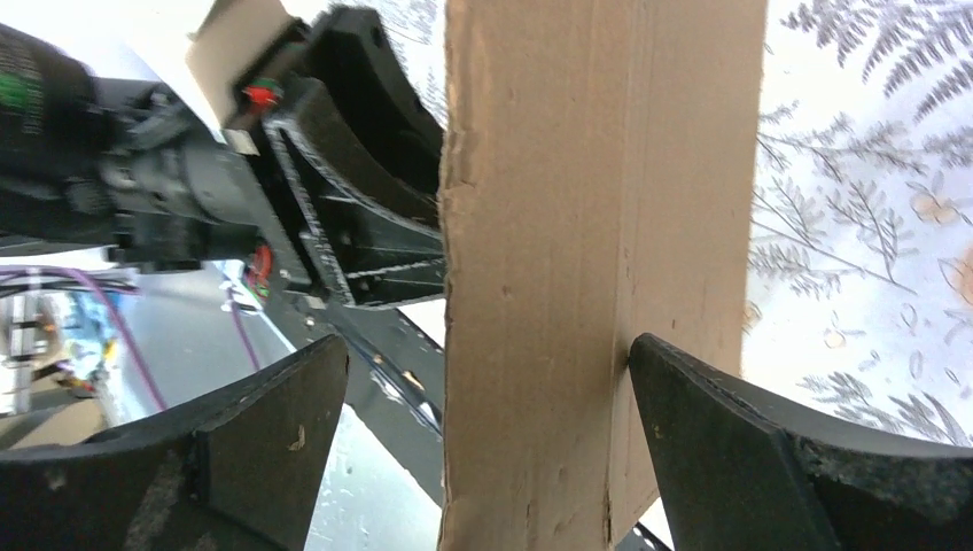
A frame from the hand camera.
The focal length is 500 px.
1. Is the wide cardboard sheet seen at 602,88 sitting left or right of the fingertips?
I'm going with right.
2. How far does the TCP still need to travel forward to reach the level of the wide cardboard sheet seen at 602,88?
About 3.4 centimetres.
